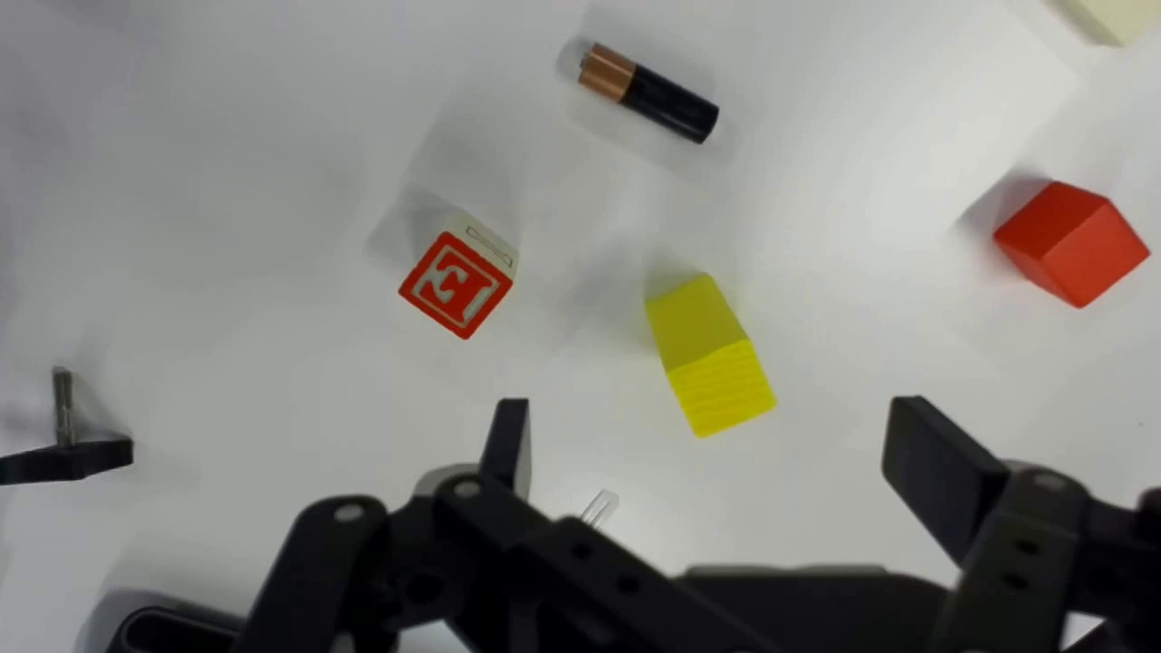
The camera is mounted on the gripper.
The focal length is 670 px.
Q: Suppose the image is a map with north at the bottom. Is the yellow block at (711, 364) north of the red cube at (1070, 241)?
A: Yes
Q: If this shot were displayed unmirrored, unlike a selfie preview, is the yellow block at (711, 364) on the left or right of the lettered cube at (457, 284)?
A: Right
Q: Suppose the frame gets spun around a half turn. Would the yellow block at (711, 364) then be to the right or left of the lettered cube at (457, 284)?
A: Left
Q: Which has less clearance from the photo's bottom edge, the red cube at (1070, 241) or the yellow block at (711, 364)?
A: The yellow block
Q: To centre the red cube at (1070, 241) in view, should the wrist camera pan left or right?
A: Right
